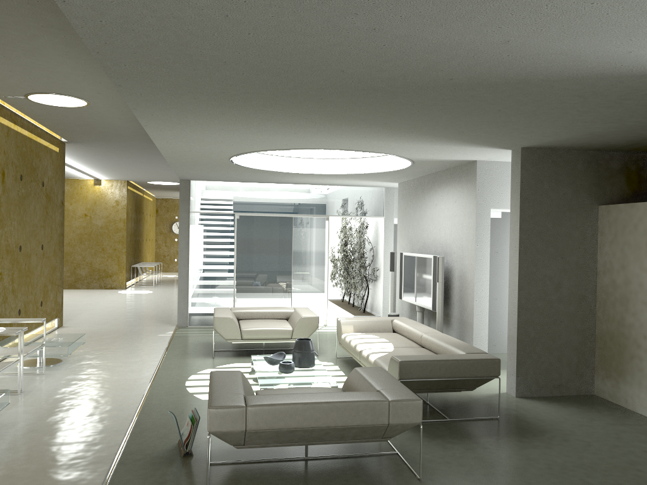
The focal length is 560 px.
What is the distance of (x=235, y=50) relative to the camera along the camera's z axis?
3.04m

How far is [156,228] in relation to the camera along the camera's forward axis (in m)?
24.7

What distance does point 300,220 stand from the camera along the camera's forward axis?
34.9 feet

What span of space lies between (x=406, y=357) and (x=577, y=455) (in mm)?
1606

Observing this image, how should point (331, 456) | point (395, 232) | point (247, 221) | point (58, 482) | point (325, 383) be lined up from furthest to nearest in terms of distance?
1. point (395, 232)
2. point (247, 221)
3. point (325, 383)
4. point (331, 456)
5. point (58, 482)

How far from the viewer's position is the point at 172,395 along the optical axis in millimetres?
5882

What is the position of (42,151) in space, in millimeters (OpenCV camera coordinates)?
(-4417, -1436, 8812)

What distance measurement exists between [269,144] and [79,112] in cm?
306

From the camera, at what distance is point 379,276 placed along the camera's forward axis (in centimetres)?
1124

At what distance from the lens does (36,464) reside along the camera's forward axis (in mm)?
4076

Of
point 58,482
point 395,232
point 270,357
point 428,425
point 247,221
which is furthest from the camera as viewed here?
point 395,232

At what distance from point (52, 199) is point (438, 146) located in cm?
665

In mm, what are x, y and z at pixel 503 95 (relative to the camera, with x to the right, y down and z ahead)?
(1243, -1020, 3875)

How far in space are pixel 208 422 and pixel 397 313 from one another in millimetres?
5894

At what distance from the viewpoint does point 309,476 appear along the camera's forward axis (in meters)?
3.96

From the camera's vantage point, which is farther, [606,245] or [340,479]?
[606,245]

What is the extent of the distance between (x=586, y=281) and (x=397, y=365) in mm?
2552

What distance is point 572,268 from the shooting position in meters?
6.16

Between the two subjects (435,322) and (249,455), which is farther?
(435,322)

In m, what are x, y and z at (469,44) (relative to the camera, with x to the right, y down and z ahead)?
(0.75, -1.02, 2.89)

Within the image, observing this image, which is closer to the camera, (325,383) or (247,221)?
(325,383)

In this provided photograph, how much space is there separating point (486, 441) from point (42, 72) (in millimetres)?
5483

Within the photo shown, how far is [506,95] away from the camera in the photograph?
3.87m
